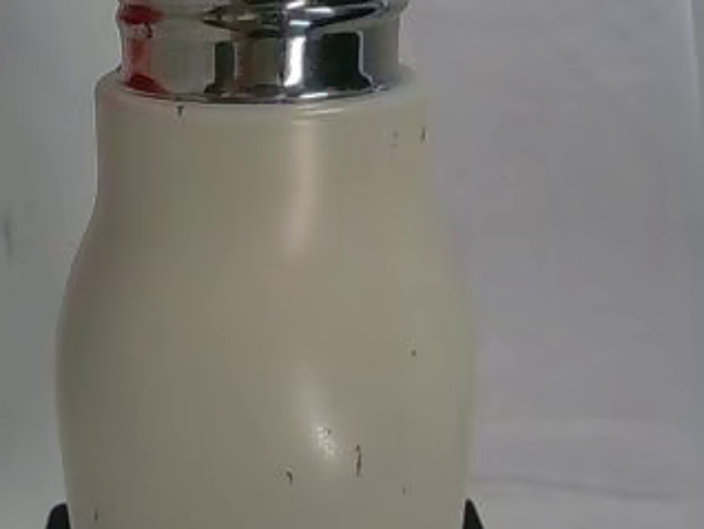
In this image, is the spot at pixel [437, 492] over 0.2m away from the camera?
No.
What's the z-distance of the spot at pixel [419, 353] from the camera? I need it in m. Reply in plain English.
The distance from the camera to the spot at pixel [419, 353] is 0.125m.
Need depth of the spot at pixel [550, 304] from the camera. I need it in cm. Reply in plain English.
The distance from the camera to the spot at pixel [550, 304] is 50.7cm.
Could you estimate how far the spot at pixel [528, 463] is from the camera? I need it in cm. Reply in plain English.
The z-distance from the camera to the spot at pixel [528, 463] is 50.4cm.
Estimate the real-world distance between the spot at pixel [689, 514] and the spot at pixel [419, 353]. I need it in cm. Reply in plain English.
The straight-line distance between the spot at pixel [689, 514] and the spot at pixel [419, 353] is 42.1cm.
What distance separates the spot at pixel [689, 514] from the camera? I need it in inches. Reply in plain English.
Along the camera's viewing axis, the spot at pixel [689, 514] is 19.4in out.
